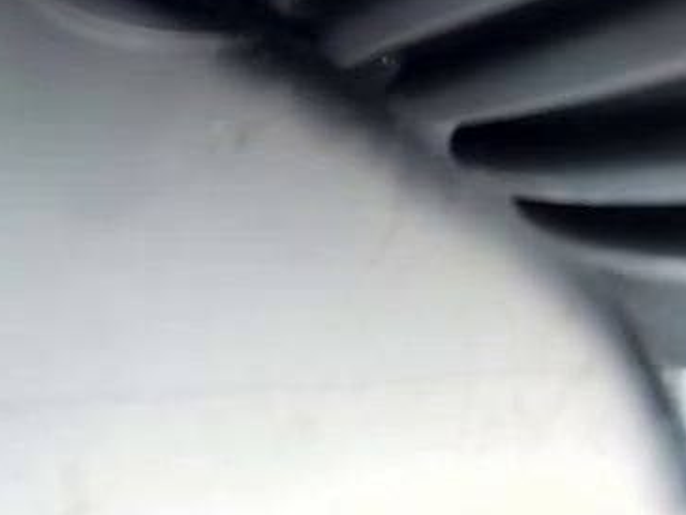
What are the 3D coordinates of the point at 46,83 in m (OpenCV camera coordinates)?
(-0.033, -0.019, 0.059)

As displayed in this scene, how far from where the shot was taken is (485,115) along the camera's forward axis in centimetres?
6.3

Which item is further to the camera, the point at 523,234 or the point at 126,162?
the point at 523,234

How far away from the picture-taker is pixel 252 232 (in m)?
0.068

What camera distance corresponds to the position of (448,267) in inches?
3.19

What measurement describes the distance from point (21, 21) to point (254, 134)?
0.029 meters

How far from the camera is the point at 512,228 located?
85 mm

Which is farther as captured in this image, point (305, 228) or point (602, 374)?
point (602, 374)

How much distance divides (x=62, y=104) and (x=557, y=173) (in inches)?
2.17

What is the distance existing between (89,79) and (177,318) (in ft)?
0.096

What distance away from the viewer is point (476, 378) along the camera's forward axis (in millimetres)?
82

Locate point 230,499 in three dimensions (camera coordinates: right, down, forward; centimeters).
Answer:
(-1.2, 2.6, 6.5)

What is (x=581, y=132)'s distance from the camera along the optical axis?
0.062m

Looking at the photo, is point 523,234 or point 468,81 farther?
point 523,234

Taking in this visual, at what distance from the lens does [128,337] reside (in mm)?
60

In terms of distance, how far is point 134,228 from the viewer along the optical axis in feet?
0.202

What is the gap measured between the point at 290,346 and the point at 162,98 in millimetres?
33

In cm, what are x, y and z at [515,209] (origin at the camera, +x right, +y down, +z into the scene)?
(2.3, -0.7, 8.0)

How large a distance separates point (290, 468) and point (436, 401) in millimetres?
22

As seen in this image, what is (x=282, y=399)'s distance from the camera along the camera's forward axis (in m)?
0.068

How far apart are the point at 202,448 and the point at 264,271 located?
0.021 metres
